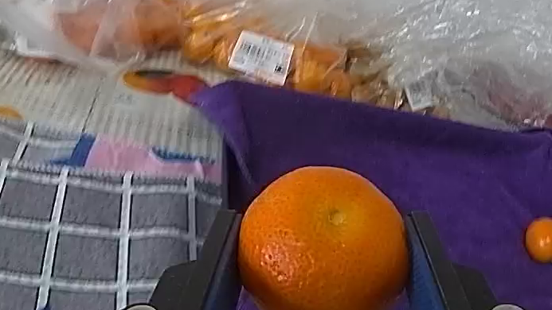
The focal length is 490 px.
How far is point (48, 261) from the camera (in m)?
0.22
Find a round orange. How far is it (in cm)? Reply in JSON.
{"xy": [323, 260], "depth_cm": 9.6}
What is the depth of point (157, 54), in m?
0.45
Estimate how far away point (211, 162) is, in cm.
34.1
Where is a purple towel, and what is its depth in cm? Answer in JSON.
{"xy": [483, 184], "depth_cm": 41.8}
